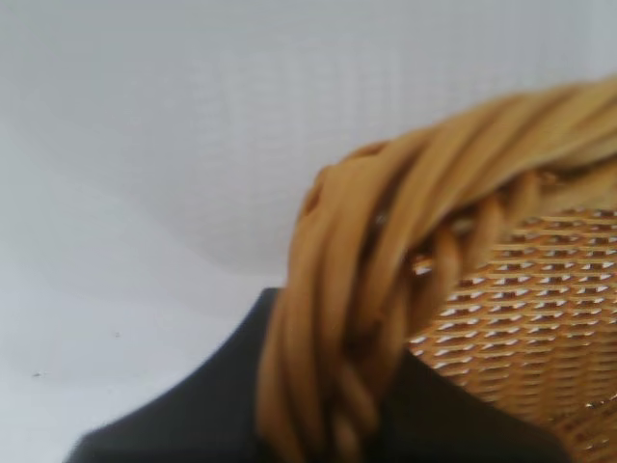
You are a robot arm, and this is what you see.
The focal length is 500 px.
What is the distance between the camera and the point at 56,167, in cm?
20.5cm
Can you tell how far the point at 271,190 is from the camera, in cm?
23.4cm
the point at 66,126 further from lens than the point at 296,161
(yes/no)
No
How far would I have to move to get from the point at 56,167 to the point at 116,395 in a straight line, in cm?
10.9cm
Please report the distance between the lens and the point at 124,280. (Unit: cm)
22.4cm
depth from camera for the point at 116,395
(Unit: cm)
23.5cm
